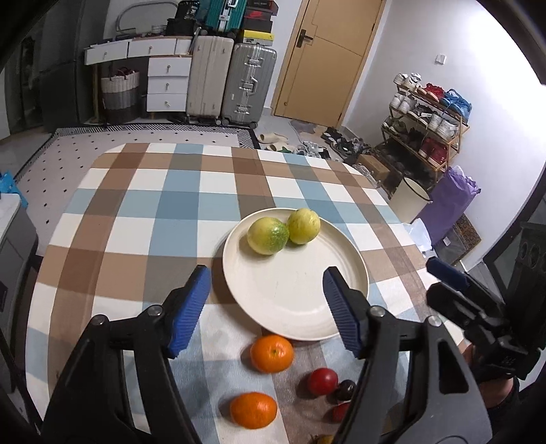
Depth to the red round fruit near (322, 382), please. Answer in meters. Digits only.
0.172
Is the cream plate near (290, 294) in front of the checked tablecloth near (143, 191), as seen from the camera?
yes
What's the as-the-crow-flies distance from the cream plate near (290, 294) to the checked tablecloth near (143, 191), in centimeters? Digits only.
32.1
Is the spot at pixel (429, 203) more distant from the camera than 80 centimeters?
yes
